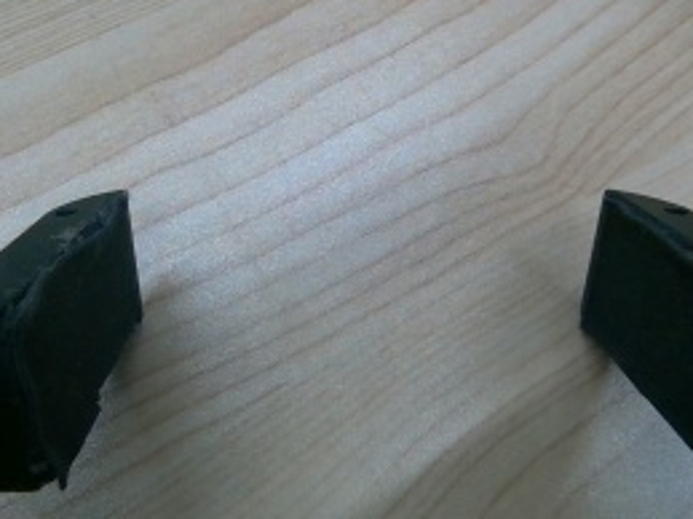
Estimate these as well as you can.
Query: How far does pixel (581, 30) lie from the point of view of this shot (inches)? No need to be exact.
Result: 5
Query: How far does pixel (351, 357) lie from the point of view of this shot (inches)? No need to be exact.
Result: 4
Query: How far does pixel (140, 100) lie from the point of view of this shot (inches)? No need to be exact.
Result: 5
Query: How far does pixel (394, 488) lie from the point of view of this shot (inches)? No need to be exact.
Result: 4
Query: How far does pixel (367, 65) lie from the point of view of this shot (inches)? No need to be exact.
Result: 5
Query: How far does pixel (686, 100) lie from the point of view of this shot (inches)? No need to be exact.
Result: 5
